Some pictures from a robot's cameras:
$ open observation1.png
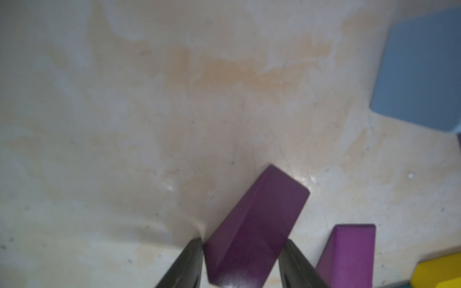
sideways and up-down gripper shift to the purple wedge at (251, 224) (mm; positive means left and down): [-7, -26]
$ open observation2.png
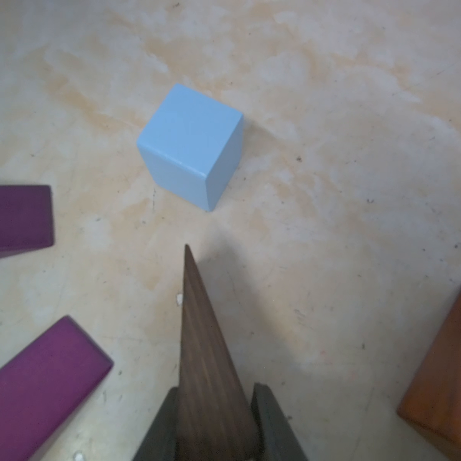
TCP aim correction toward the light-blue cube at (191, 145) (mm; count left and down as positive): [12, -76]
